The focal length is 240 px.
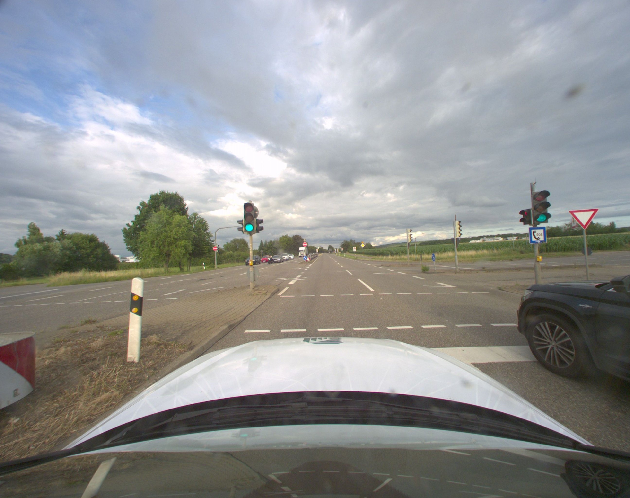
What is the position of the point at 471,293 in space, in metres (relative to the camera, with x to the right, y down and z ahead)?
(5.33, 1.59, 8.25)

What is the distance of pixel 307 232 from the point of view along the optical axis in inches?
1333

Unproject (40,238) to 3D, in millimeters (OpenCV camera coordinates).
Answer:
(-79265, -2436, 66956)

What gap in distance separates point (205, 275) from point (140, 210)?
23.0 meters

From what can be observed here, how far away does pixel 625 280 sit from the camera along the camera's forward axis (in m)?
2.12

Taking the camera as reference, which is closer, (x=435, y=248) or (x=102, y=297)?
(x=102, y=297)

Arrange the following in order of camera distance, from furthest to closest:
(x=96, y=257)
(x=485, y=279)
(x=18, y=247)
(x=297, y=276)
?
(x=96, y=257)
(x=18, y=247)
(x=297, y=276)
(x=485, y=279)

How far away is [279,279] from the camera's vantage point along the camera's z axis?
13702mm

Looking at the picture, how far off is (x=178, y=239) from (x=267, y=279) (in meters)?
23.8

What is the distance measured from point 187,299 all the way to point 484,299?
31.6 ft

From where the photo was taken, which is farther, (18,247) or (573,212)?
(18,247)

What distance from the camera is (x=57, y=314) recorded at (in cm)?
733

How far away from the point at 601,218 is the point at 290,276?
14216 mm

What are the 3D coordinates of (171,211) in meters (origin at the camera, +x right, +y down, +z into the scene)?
(-21.65, -5.17, 34.41)

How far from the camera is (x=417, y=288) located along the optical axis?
970 centimetres

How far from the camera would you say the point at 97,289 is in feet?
47.7

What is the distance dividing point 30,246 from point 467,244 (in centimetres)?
10723

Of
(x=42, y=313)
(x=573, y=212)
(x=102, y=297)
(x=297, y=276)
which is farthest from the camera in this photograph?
(x=297, y=276)

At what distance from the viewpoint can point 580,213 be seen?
8.82 metres

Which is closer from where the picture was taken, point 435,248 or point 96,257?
point 435,248

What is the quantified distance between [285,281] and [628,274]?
11.6 m

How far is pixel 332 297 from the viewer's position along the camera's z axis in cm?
789

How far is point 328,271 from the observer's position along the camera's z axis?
18.3 metres
